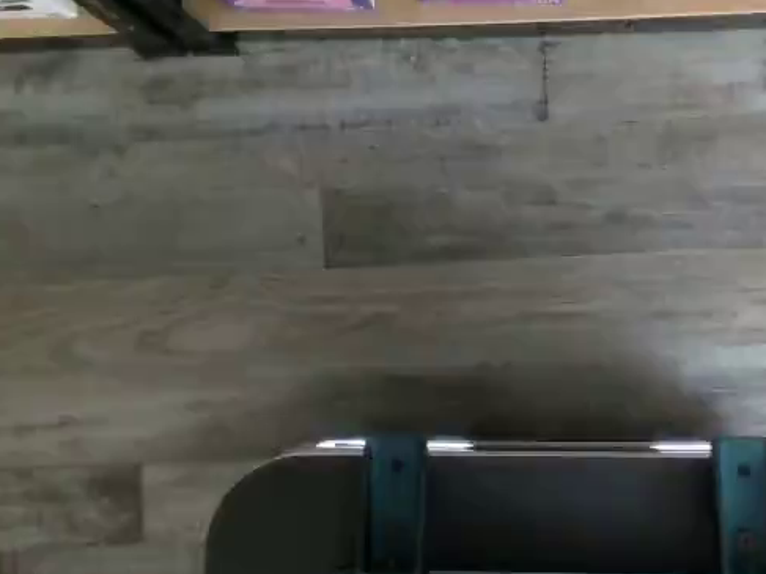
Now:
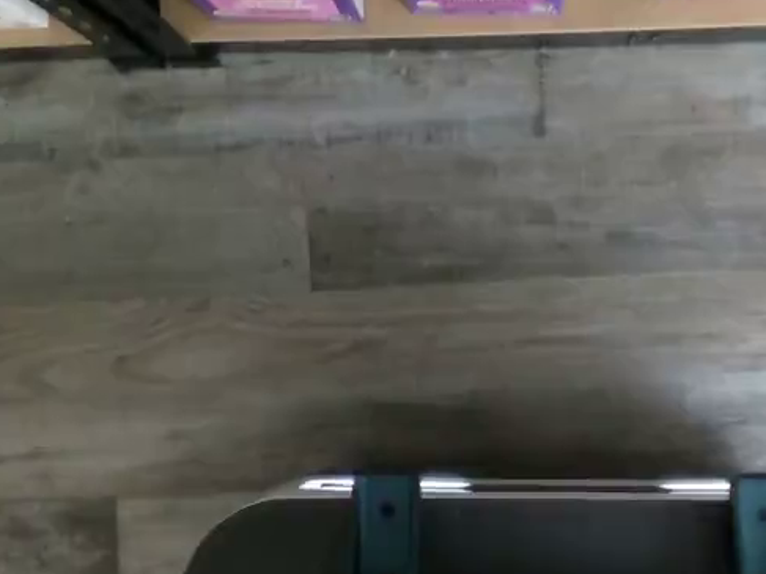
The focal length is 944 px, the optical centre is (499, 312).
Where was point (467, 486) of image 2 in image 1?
[472, 447]
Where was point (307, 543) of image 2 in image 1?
[323, 496]
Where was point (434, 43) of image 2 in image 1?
[442, 31]
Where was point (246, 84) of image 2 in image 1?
[263, 71]
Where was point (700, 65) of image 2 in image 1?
[697, 52]
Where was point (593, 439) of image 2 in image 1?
[593, 410]
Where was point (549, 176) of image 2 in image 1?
[552, 159]
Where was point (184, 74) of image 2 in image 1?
[205, 62]
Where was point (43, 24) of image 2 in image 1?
[73, 14]
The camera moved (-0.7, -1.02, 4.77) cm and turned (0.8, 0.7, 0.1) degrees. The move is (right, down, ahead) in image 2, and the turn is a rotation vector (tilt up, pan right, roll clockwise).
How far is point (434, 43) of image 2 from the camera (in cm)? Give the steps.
In image 1: (442, 31)
Lens distortion: small
Corrected for the turn = (442, 31) rotated by (-0.8, -0.7, -0.1) degrees = (430, 45)
Shift in x = 430 - 434 = -4 px, too small to triangulate
Depth by eye ≈ 94.8 cm
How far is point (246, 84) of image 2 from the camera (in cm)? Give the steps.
In image 1: (263, 71)
Lens distortion: small
Corrected for the turn = (263, 71) rotated by (-0.8, -0.7, -0.1) degrees = (251, 85)
Shift in x = 251 - 246 = 5 px, too small to triangulate
Depth by eye ≈ 95.1 cm
